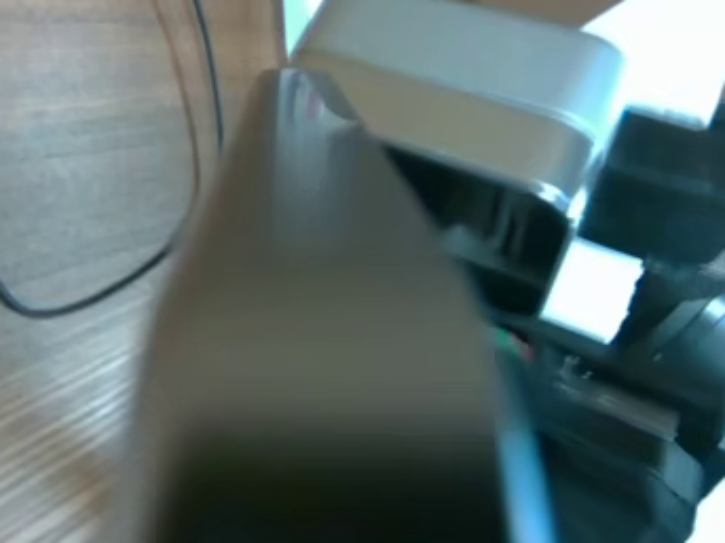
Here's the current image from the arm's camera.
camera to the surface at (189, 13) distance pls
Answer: 427 mm
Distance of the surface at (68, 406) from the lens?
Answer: 383 mm
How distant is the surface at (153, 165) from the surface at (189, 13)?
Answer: 101 mm
